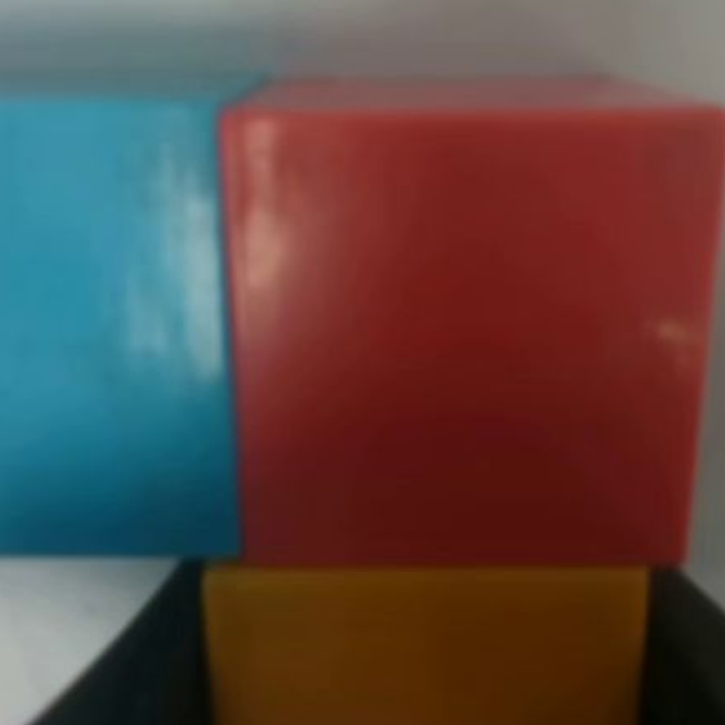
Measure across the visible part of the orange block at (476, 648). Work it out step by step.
True size ~ 4.2 cm
Opposite edges: (209, 648), (642, 648)
Apparent size = 642 - 209 = 433 px
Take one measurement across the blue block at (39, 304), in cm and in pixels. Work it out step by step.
True size ~ 4.2 cm
Opposite edges: (39, 552), (40, 99)
Apparent size = sqrt((40 - 39)**2 + (552 - 99)**2) = 453 px
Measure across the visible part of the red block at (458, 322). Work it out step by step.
True size ~ 4.1 cm
Opposite edges: (233, 324), (708, 321)
Apparent size = sqrt((708 - 233)**2 + (324 - 321)**2) = 475 px
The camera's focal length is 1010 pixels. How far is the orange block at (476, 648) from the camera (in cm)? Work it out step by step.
Depth = focal length * true size / apparent size = 1010 * 4.2 / 433 = 9.8 cm
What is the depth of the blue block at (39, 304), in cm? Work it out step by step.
Depth = focal length * true size / apparent size = 1010 * 4.2 / 453 = 9.4 cm
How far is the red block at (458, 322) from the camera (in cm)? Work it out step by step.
Depth = focal length * true size / apparent size = 1010 * 4.1 / 475 = 8.7 cm
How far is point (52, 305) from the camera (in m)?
0.09
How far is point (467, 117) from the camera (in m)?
0.08
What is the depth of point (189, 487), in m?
0.09
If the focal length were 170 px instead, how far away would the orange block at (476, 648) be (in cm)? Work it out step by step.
Depth = focal length * true size / apparent size = 170 * 4.2 / 433 = 1.6 cm
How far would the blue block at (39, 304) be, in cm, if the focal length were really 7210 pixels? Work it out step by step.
Depth = focal length * true size / apparent size = 7210 * 4.2 / 453 = 66.8 cm
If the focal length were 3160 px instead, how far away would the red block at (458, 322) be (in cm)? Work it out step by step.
Depth = focal length * true size / apparent size = 3160 * 4.1 / 475 = 27.3 cm
